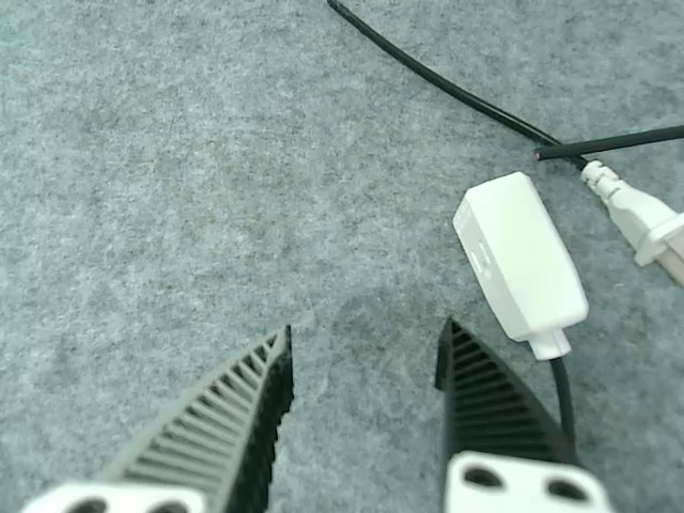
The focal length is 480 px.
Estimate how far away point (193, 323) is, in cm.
17.4
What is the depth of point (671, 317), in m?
0.163
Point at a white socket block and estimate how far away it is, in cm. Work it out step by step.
Pixel: (521, 264)
Edge pixels: (481, 184), (566, 354)
Span in pixels = √((566 − 481)² + (354 − 184)²) = 190 px
True span ≈ 5.8 cm
Depth = focal length × true span ÷ span in pixels = 480 × 5.8 ÷ 190 = 14.7 cm
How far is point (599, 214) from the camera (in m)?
0.176
